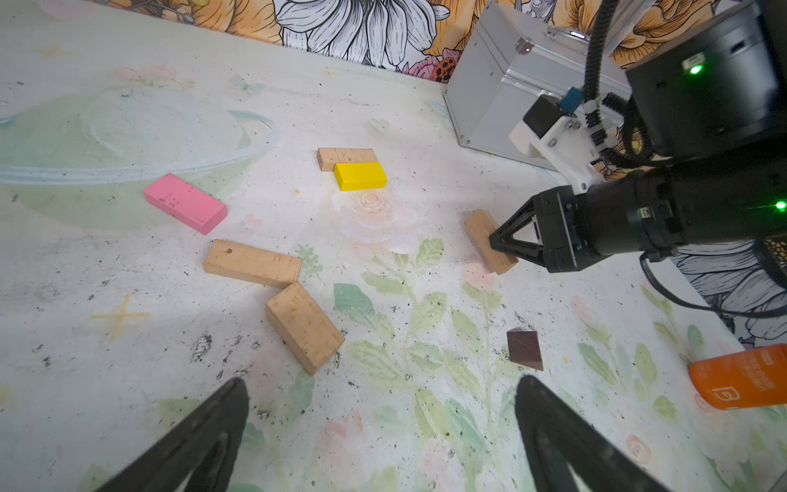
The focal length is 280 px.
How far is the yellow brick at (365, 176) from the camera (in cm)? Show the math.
Physical size ≈ 6.3 cm
Endpoints: (335, 177), (385, 176)
Apparent size = √((385 - 335)² + (177 - 176)²) = 50 px
Distance from the camera = focal length · physical size / apparent size = 280 · 6.3 / 50 = 35.3 cm
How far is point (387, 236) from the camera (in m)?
0.320
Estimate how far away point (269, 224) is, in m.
0.280
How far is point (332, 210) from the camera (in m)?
0.315
